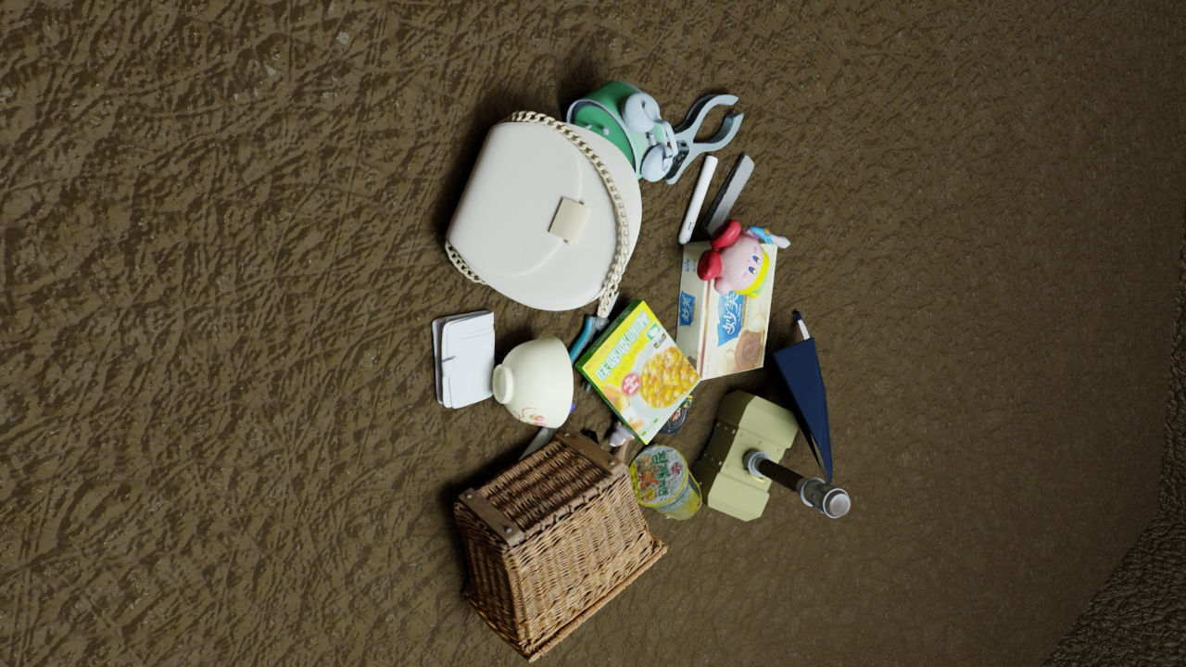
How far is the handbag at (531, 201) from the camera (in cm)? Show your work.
Opposite edges: (584, 128), (515, 302)
Actual size: about 22.0 cm
Size in the image = sqrt((584 - 515)^2 + (302 - 128)^2) = 187 px
Focal length: about 850 px
Depth = focal length * actual size / size in the image = 850 * 22.0 / 187 = 100.0 cm
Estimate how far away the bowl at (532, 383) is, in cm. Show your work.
Opposite edges: (542, 338), (542, 427)
Actual size: about 11.3 cm
Size in the image = 427 - 338 = 89 px
Depth = focal length * actual size / size in the image = 850 * 11.3 / 89 = 107.9 cm
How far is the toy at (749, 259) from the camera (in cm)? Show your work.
Opposite edges: (760, 227), (719, 293)
Actual size: about 11.2 cm
Size in the image = sqrt((760 - 719)^2 + (293 - 227)^2) = 78 px
Depth = focal length * actual size / size in the image = 850 * 11.2 / 78 = 122.1 cm
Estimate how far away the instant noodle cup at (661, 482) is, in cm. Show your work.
Opposite edges: (667, 446), (667, 517)
Actual size: about 11.1 cm
Size in the image = 517 - 446 = 71 px
Depth = focal length * actual size / size in the image = 850 * 11.1 / 71 = 132.9 cm
